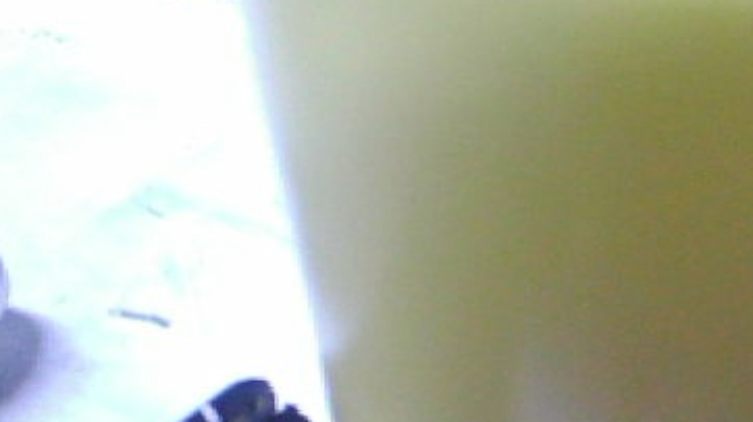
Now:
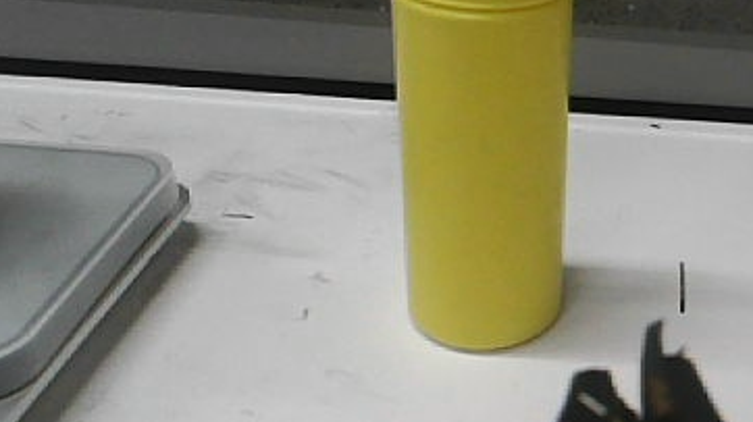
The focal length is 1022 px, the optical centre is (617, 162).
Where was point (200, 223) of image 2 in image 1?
[59, 330]
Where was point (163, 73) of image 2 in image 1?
out of view
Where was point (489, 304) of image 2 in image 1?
out of view
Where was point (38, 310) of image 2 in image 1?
out of view
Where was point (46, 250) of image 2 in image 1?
out of view
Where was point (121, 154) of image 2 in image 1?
out of view
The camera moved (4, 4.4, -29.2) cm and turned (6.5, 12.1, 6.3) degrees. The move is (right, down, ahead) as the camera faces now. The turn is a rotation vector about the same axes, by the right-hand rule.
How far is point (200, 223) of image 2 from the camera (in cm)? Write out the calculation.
Match in image 1: (59, 330)
Lens distortion: small
Without the rotation = (59, 330) rotated by (-6.5, -12.1, -6.3) degrees = (-253, 575)
Shift in x = -253 − 200 = -453 px
Pixels from centre = -253 − 617 = -870 px
Depth = (focal length × move right − pixels from centre × move ahead) ÷ shift = (1022 × 4 − (-870) × (-29.2)) ÷ (-453) = (4088 − 25404) ÷ (-453) = -21316 ÷ (-453) = 47.1 cm
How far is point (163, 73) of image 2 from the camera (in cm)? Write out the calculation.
Match in image 1: out of view, so can't triangulate
Depth by eye ≈ 60.2 cm
